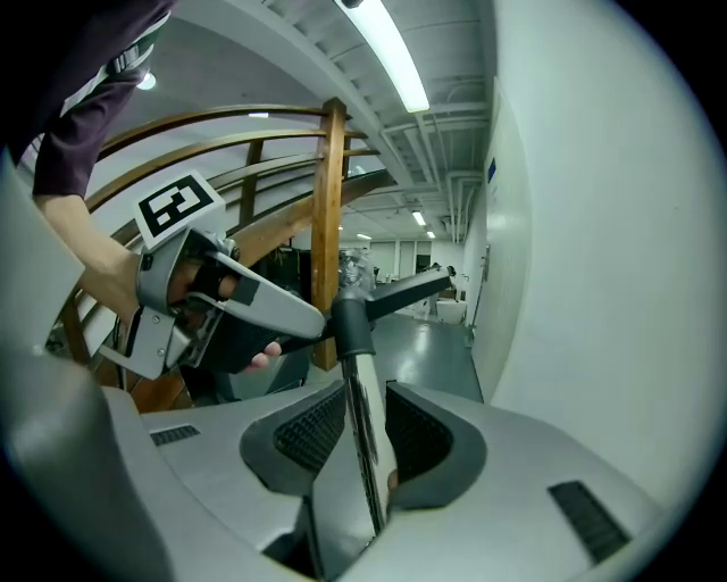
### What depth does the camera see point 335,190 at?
Roughly 1.22 m.

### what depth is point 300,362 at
Roughly 1.09 m.

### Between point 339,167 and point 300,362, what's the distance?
Roughly 1.53 m.

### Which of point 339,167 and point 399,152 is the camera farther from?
Point 399,152.

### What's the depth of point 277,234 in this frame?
Roughly 1.01 m.

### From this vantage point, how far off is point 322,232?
Roughly 1.21 m.

